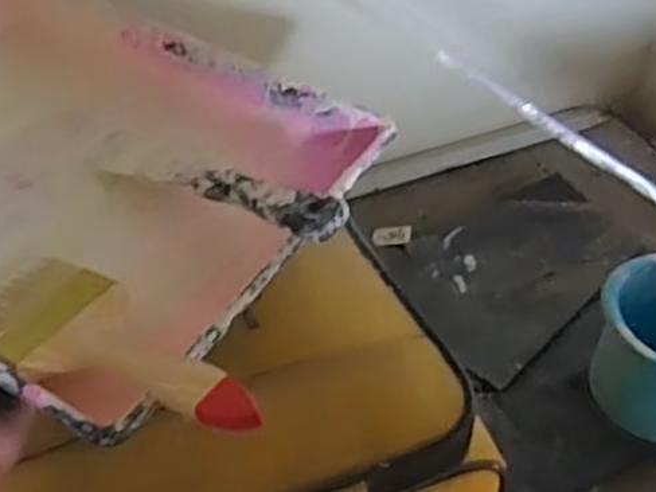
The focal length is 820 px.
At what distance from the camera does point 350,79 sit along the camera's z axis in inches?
37.67

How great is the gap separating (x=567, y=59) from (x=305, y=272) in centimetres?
64.3

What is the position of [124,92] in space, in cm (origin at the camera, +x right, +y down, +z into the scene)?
(-14.7, -11.1, 58.8)

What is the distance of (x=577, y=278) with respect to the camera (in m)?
0.912

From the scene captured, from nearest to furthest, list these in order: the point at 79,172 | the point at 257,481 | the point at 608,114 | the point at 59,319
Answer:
the point at 59,319, the point at 257,481, the point at 79,172, the point at 608,114

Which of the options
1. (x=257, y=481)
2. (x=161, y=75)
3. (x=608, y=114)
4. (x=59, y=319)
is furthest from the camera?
(x=608, y=114)

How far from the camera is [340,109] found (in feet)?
1.763

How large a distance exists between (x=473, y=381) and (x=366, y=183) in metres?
0.301

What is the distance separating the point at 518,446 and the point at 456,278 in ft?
0.686

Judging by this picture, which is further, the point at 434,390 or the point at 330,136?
the point at 330,136

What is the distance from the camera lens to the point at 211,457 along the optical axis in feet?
1.463

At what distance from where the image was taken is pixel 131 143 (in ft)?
1.762

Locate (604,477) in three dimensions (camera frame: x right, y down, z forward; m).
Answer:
(0.248, 0.209, 0.754)

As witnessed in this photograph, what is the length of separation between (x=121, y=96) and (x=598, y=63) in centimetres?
69.5

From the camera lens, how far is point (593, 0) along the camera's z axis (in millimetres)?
986

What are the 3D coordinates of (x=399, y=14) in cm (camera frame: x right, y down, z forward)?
(8.2, -26.4, 94.3)

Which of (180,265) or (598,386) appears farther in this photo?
(598,386)

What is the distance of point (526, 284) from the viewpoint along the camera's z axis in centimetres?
89.3

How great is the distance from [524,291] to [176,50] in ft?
1.575

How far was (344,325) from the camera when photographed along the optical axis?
1.658 feet

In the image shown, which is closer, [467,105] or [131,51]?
[131,51]

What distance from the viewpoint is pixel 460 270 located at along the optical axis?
915 mm

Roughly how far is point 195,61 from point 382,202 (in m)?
0.473
